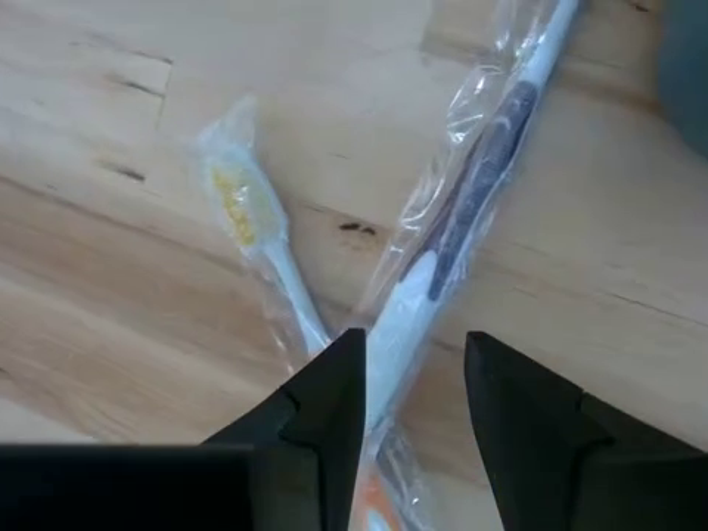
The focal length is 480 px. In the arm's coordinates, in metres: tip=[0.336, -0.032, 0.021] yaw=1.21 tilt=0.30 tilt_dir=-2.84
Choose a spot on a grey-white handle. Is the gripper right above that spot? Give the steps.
Grey-white handle: at (478, 177)
Going straight down, the gripper lands at: (430, 319)
Offset right in the picture: about 0.013 m
Offset up in the picture: about 0.040 m
Picture right, in the arm's axes = (cos(yaw), sin(yaw)) = (cos(1.21), sin(1.21)) = (0.353, 0.936)
Picture up, in the arm's axes = (-sin(yaw), cos(yaw)) = (-0.936, 0.353)
Move = offset right * picture right + offset up * picture up = 0.013 * (0.353, 0.936) + 0.040 * (-0.936, 0.353) = (-0.033, 0.026) m
Goal = tip + move = (0.336, -0.032) + (-0.033, 0.026) = (0.303, -0.006) m
Distance to move = sqrt((-0.033)^2 + 0.026^2) = 0.042 m
Lined up (within 0.02 m)? 0.042 >= 0.02, so no
